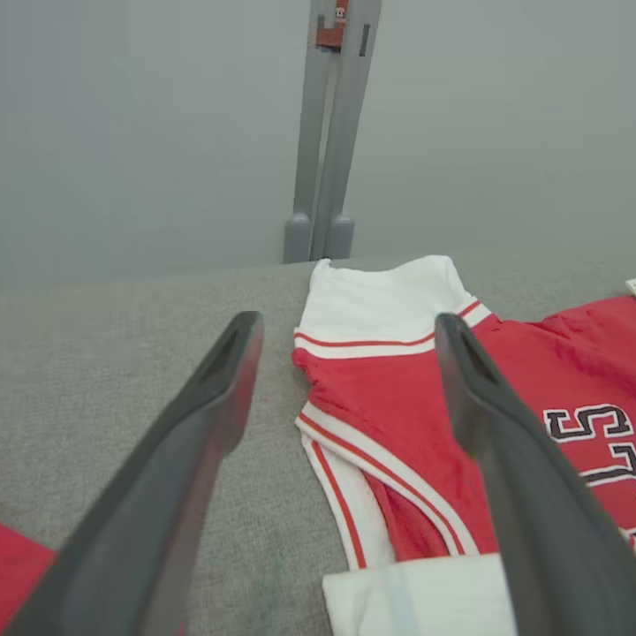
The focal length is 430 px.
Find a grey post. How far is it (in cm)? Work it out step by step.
Position in the image: (331, 132)
Opposite edges: (300, 127), (356, 134)
Span in the image = √((356 - 300)² + (134 - 127)²) = 56 px
Physical span ≈ 7.9 cm
Depth = focal length × physical span / span in the image = 430 × 7.9 / 56 = 60.7 cm
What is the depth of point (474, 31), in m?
0.554
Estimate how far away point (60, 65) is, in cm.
44.3
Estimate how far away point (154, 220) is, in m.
0.598
